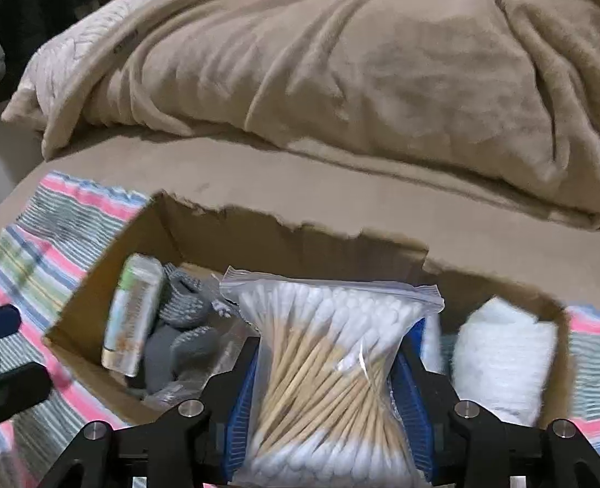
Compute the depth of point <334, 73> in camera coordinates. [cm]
30.3 centimeters
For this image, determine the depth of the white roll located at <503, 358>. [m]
0.107 meters
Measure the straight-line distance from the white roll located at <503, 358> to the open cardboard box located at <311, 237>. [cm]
10.9 centimeters
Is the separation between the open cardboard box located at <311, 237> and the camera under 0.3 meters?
Yes
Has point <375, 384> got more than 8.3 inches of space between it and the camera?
No
